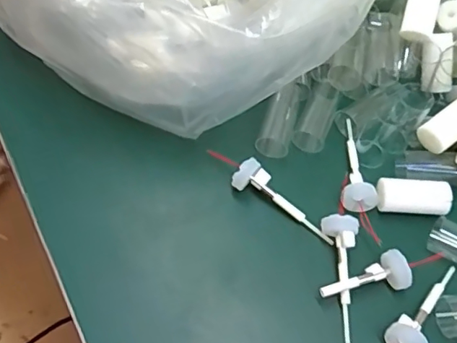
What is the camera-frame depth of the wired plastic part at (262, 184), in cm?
31.9
